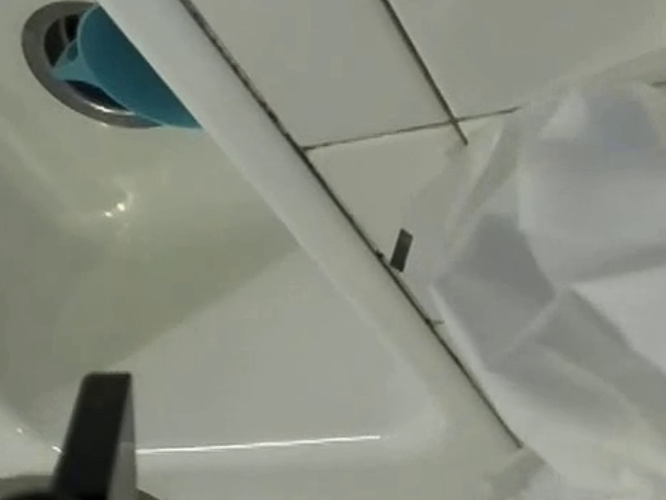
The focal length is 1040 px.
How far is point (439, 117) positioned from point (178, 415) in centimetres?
37.5

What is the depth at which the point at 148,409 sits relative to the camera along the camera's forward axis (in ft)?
2.197

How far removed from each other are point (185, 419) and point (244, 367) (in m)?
0.051

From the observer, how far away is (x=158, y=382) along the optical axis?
26.75 inches

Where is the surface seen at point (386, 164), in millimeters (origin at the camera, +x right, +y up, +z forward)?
(18, 29, 361)

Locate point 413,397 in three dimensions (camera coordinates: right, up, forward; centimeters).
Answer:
(4.2, -7.8, 55.6)

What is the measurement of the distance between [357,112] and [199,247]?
411 mm

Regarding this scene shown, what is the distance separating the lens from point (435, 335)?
456mm

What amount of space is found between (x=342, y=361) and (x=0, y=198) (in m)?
0.322

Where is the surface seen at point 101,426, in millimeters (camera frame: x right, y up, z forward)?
(-30, -23, 133)

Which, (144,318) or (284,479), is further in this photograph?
(144,318)

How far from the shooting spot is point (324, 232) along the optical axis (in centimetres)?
40.7

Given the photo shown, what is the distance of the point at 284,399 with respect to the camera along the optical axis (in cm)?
61.3

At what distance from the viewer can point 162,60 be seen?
341mm

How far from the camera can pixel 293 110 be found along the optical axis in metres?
0.348

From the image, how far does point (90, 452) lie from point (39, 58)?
0.603 metres

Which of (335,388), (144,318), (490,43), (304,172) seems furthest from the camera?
(144,318)

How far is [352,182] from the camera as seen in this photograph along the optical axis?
14.79 inches

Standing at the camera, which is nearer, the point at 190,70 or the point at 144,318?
the point at 190,70

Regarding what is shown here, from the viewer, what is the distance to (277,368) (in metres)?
0.627

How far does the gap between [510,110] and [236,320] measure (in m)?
0.378

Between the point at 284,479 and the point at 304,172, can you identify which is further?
the point at 284,479

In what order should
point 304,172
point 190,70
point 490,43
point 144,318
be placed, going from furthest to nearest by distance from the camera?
1. point 144,318
2. point 304,172
3. point 190,70
4. point 490,43
